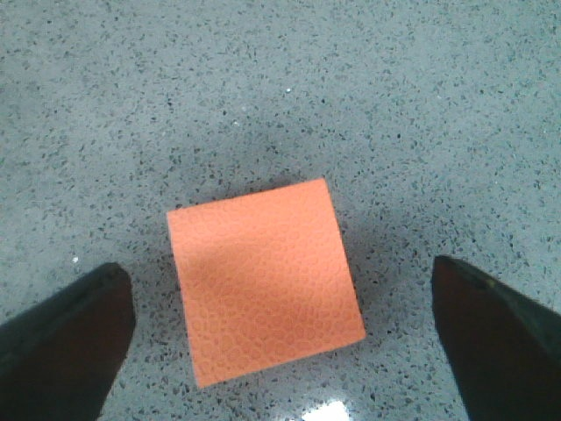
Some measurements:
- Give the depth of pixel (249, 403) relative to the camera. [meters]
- 0.194 meters
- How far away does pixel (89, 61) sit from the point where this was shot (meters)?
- 0.233 meters
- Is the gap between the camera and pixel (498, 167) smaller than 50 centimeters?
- yep
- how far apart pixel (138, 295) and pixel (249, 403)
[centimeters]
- 7.0 centimeters
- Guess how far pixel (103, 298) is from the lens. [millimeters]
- 84 millimeters
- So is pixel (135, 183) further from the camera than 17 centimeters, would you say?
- yep
